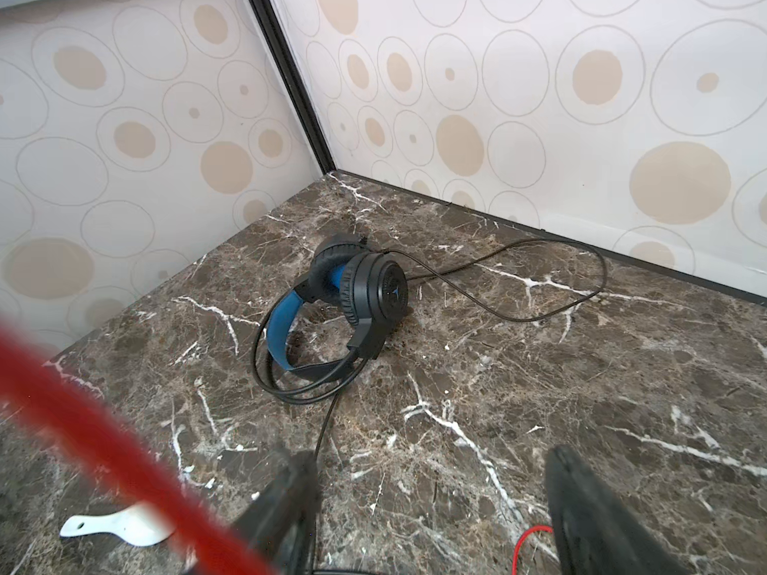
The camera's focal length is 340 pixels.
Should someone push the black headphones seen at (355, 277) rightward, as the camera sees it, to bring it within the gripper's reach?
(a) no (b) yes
(b)

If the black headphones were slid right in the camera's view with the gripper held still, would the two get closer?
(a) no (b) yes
(b)

